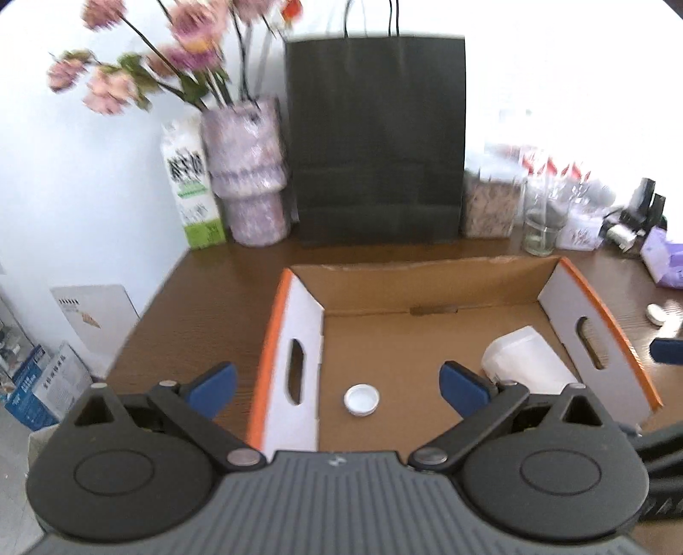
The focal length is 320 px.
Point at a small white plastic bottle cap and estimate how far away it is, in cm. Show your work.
Position in the image: (362, 399)
Edges: (343, 403), (380, 397)
Apparent span = sqrt((380 - 343)^2 + (403 - 397)^2) = 37 px
True span ≈ 3.3 cm
Distance from the camera = focal length * true span / apparent span = 320 * 3.3 / 37 = 28.5 cm
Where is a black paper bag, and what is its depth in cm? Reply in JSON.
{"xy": [376, 141], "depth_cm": 42.0}
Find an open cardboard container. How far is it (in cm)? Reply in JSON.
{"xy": [427, 281], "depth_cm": 34.6}
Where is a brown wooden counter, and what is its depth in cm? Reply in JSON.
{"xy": [222, 290], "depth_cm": 44.1}
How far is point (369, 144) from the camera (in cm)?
42.4
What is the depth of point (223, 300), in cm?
42.2
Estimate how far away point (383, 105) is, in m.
0.39
